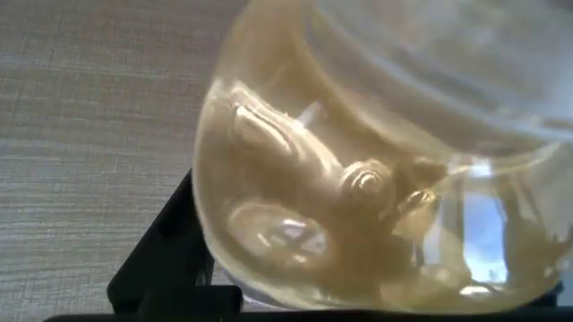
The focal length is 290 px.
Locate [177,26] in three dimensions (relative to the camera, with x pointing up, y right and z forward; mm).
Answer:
(99, -81, 216)

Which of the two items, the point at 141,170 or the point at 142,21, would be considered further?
the point at 142,21

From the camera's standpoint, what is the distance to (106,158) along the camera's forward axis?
0.538ft

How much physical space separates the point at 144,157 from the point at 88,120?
41 mm

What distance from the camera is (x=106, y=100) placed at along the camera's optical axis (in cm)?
17.8

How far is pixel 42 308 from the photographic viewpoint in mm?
131

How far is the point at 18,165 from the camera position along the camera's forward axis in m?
0.152

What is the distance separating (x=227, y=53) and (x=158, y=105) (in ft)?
0.202

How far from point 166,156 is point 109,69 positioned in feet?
0.240

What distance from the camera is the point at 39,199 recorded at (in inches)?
5.82

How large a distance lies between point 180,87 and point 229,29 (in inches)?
2.58

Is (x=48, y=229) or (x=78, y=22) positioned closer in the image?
(x=48, y=229)

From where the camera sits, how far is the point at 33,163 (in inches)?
6.07

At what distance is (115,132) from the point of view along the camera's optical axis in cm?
17.1

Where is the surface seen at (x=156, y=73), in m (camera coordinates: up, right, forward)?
(0.057, -0.087, 0.194)

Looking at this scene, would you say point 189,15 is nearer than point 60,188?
No

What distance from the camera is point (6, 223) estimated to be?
141mm

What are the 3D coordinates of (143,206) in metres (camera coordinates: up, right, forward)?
(-0.026, -0.078, 0.159)

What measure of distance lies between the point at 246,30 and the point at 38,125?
5.76 inches

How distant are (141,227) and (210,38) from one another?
14.5 centimetres

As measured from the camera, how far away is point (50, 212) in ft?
0.482
